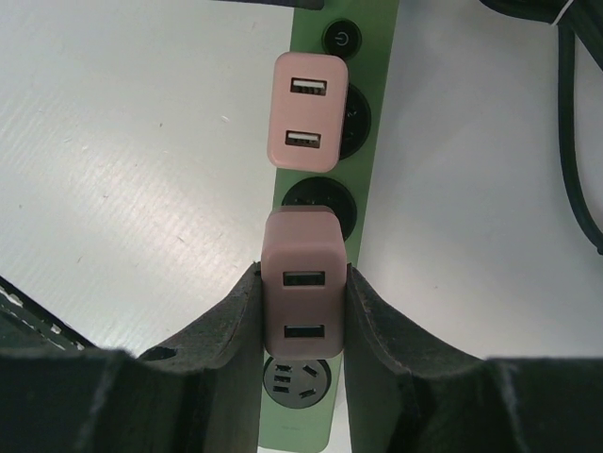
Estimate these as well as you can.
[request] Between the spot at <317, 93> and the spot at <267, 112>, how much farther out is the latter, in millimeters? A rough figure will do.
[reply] It's 73 millimetres farther away.
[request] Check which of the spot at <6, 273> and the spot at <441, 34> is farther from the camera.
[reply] The spot at <6, 273>, I'd say.
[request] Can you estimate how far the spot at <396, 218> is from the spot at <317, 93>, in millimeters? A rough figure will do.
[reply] Straight line: 103 millimetres.
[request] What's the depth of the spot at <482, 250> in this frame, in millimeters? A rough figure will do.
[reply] The depth is 224 millimetres.
